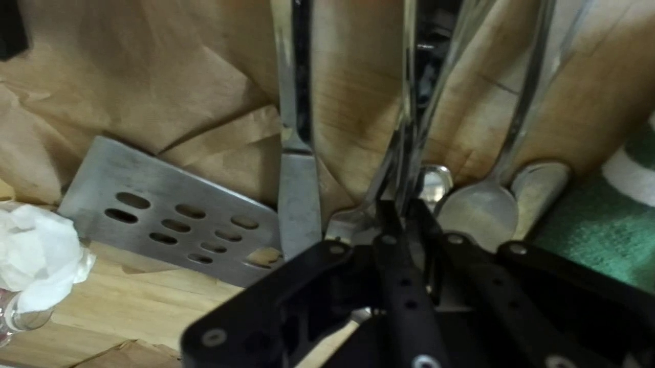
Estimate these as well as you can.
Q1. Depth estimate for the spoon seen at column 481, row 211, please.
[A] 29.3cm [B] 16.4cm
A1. B

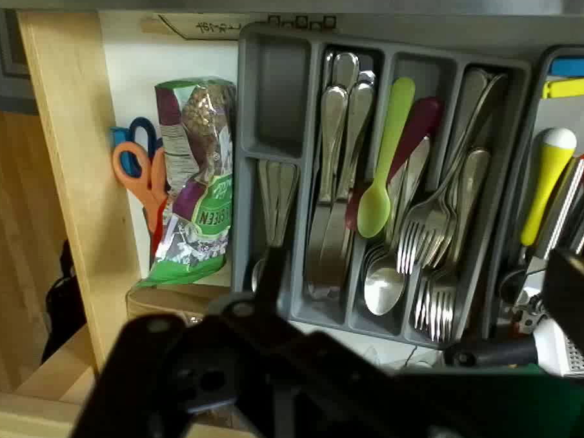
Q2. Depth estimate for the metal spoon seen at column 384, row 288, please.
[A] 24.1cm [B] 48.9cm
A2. B

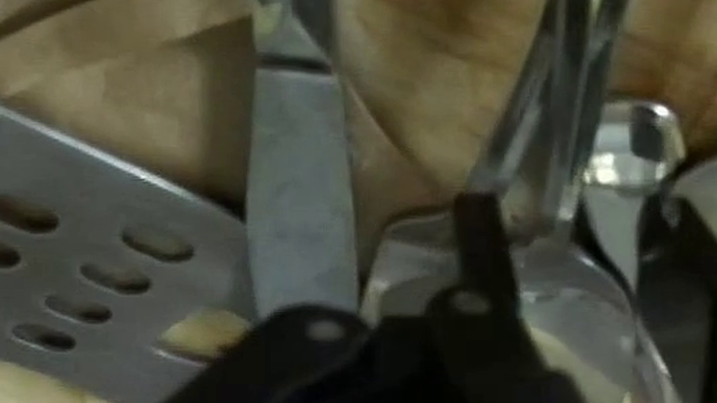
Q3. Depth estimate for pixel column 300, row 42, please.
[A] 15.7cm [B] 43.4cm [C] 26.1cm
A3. A

